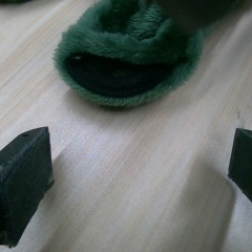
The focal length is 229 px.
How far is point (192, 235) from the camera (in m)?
0.094
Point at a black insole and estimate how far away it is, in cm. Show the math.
Location: (116, 78)
Endpoints: (67, 70), (158, 83)
Apparent size = sqrt((158 - 67)**2 + (83 - 70)**2) = 92 px
True size ~ 4.3 cm
Depth = focal length * true size / apparent size = 229 * 4.3 / 92 = 10.7 cm
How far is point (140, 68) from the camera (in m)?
0.108
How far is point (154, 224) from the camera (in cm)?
9.6
